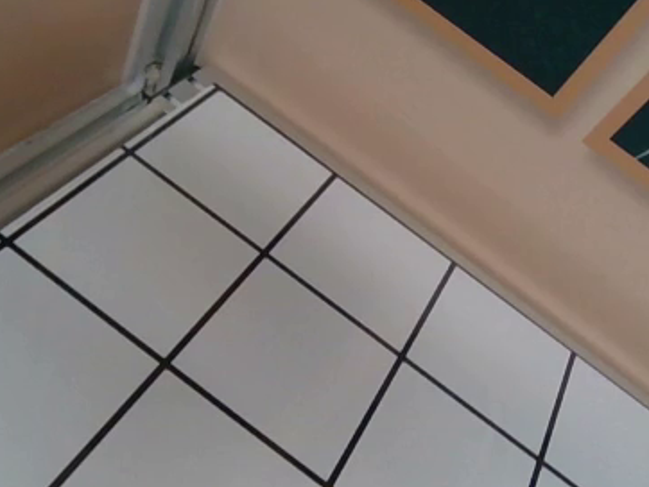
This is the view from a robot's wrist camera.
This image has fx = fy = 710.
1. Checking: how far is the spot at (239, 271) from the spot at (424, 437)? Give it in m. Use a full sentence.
The distance of the spot at (239, 271) from the spot at (424, 437) is about 0.137 m.
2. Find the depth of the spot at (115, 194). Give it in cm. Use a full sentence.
The camera is separated from the spot at (115, 194) by 39.4 cm.
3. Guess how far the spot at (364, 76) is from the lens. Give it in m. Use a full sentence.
The camera is separated from the spot at (364, 76) by 0.486 m.
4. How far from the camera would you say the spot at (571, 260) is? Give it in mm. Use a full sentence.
The spot at (571, 260) lies at roughly 488 mm from the camera.
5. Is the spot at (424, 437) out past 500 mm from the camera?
No.
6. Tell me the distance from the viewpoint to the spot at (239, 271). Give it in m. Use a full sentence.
The spot at (239, 271) is at a depth of 0.398 m.
